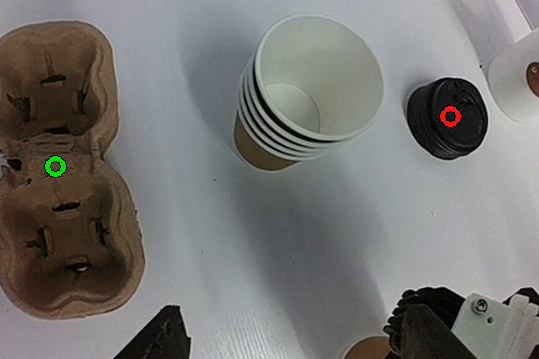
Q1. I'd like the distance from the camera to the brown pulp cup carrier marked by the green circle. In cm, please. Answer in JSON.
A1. {"estimate_cm": 22.4}

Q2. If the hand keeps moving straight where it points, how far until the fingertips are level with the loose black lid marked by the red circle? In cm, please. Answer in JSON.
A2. {"estimate_cm": 30.7}

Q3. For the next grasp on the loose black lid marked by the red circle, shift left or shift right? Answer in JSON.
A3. {"estimate": "right"}

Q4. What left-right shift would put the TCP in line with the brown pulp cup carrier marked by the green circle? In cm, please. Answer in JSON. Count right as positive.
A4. {"right_cm": -15.9}

